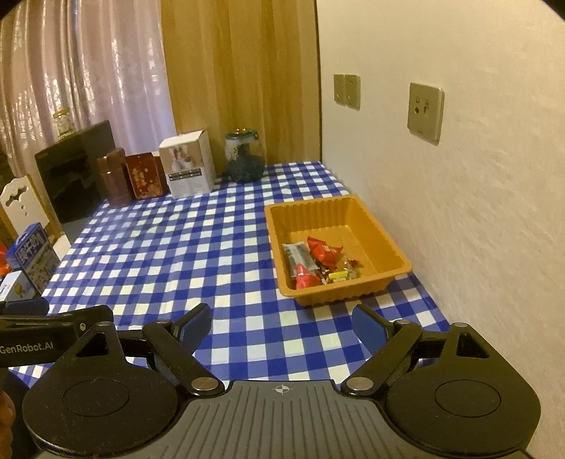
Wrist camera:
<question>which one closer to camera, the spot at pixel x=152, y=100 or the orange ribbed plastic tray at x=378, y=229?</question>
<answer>The orange ribbed plastic tray at x=378, y=229.</answer>
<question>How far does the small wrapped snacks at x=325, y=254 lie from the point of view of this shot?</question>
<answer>47.9 centimetres.</answer>
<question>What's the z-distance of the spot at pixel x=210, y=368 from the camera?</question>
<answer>34.3 centimetres.</answer>
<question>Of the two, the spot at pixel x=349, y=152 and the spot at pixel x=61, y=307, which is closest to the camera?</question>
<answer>The spot at pixel x=61, y=307.</answer>
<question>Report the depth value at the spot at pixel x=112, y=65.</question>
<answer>115.3 centimetres.</answer>
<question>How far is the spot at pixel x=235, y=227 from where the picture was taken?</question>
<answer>63.9 centimetres.</answer>
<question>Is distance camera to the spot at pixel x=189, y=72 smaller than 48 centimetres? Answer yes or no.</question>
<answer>No.</answer>
